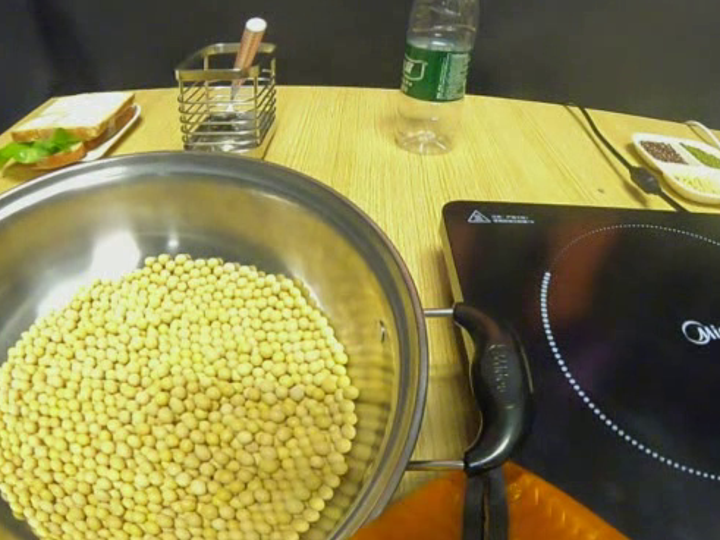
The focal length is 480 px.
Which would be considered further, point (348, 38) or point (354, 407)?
point (348, 38)

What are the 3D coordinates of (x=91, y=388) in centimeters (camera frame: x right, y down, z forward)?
(-13.8, 6.6, 20.0)

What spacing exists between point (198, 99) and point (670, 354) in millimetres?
423

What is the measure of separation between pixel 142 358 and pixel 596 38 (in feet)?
2.374

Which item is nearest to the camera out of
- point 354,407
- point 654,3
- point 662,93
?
point 354,407

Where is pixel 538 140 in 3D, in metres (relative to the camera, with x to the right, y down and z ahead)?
(0.189, -0.161, 0.463)

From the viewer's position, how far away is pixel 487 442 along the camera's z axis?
0.134 metres

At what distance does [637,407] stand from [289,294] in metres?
0.179

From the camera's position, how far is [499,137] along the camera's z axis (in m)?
0.461

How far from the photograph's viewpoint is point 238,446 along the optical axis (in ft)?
0.603

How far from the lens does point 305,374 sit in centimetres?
21.1

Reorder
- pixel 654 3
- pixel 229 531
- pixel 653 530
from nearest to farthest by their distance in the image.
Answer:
1. pixel 653 530
2. pixel 229 531
3. pixel 654 3

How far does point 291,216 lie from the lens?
0.248 meters

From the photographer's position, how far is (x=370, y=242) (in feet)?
0.691

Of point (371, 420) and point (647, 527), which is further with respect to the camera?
point (371, 420)

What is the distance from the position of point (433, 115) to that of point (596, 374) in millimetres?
321

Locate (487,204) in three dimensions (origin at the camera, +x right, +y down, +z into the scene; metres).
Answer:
(0.075, -0.044, 0.268)

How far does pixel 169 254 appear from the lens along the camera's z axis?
272mm

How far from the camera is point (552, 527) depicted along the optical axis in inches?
3.59

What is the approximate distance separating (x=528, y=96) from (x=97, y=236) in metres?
0.638

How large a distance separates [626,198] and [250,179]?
326 millimetres

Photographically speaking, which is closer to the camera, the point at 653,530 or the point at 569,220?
the point at 653,530

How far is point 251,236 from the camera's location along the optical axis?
0.265 metres
